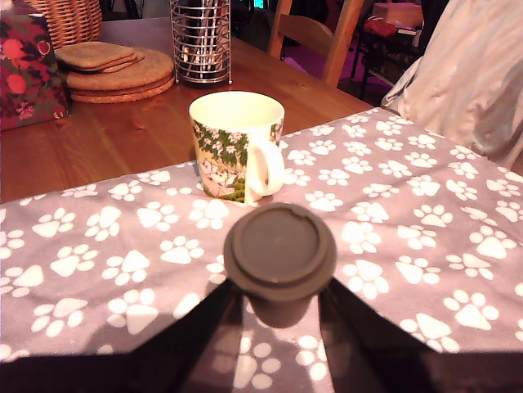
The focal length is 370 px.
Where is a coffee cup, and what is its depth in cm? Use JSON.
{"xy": [235, 143], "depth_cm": 29.9}
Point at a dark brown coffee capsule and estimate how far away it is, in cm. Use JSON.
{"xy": [280, 252], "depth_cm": 11.1}
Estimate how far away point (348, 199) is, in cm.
35.5
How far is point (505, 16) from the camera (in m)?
0.54
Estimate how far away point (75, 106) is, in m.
0.51
